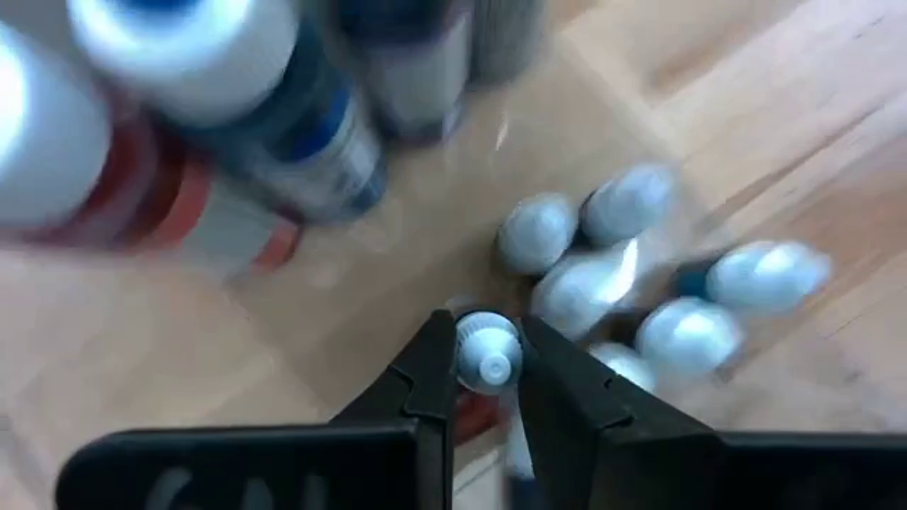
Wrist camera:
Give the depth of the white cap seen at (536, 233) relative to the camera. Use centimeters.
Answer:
Roughly 11.8cm.
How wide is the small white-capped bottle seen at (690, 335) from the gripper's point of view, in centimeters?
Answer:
Roughly 2.2cm.
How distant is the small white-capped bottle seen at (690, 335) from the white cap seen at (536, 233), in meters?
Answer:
Roughly 0.045m.
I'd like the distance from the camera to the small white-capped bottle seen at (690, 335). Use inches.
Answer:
Roughly 4.4in.
